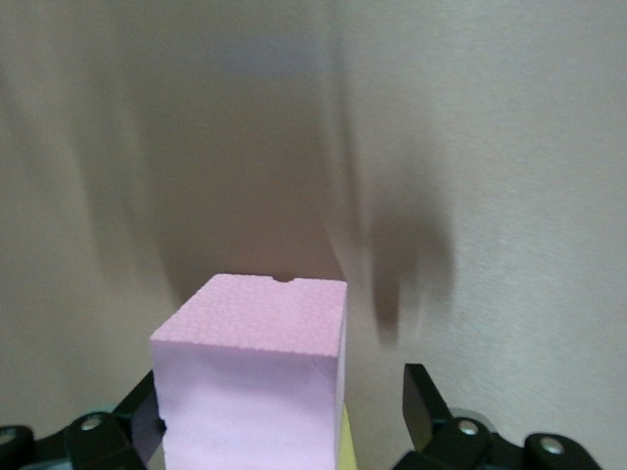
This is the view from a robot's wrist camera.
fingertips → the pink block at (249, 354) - 0.058 meters
